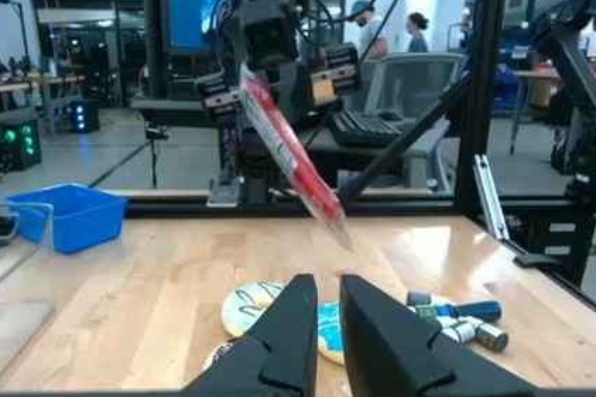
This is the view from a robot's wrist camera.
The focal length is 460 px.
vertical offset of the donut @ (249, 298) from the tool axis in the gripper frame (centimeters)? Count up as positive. -18.5
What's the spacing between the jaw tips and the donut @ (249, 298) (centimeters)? 35.8
